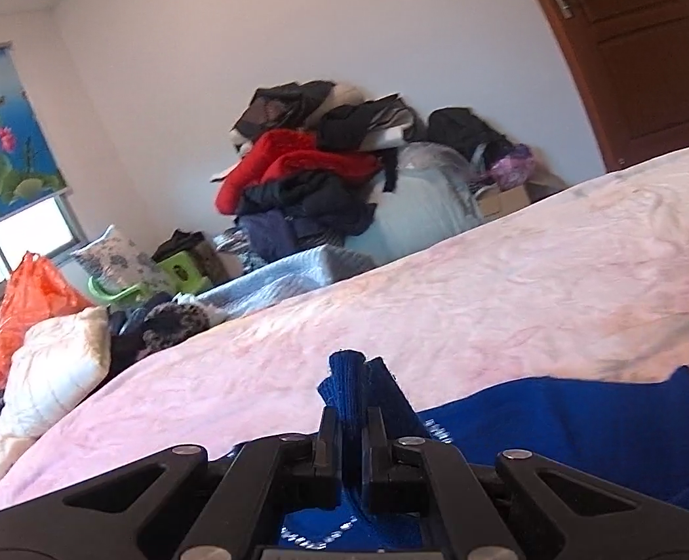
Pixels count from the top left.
What distance is the spot at pixel (x=35, y=284) from the camera at?
122 cm
What distance is the spot at pixel (x=165, y=103) from the camera at?
269 cm
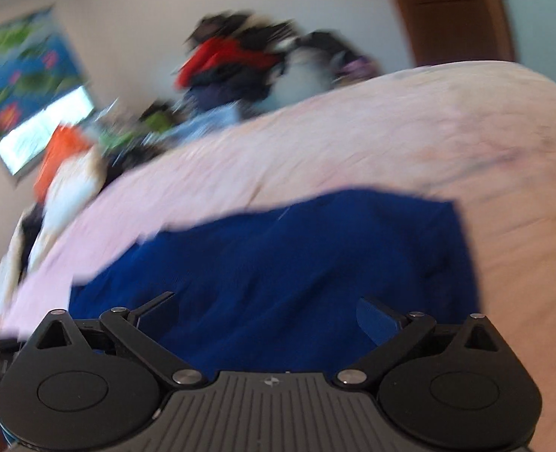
What distance is the spot at pixel (x=478, y=180) from the camera at?
19 cm
What distance is the spot at pixel (x=475, y=234) from the camera at?
16 cm
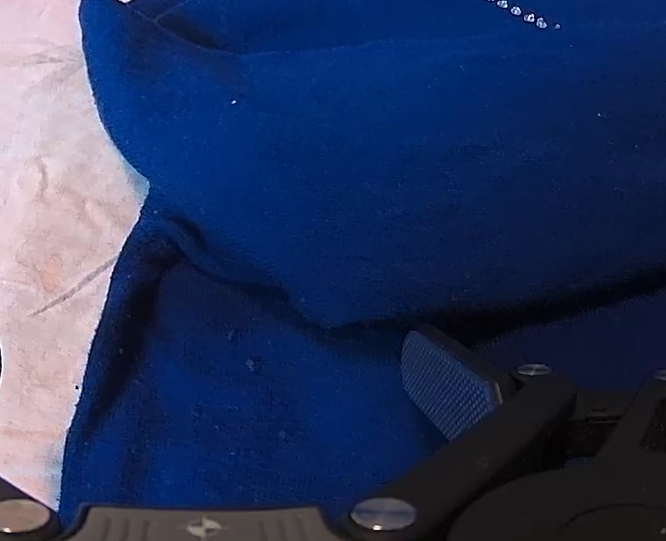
What distance is the spot at pixel (x=24, y=302) from the camera at?
19 cm
What distance is the spot at pixel (x=373, y=78) from the camera at?
22 cm
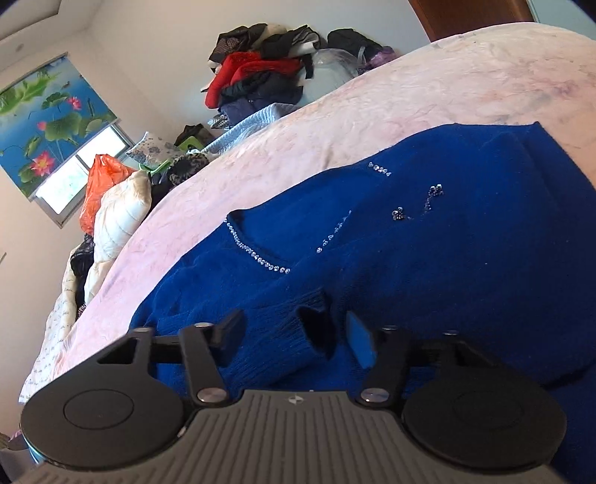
What distance is the spot at pixel (x=191, y=65) from the camera at?
208 cm
What distance is the spot at pixel (x=273, y=383) from the camera at?
13 cm
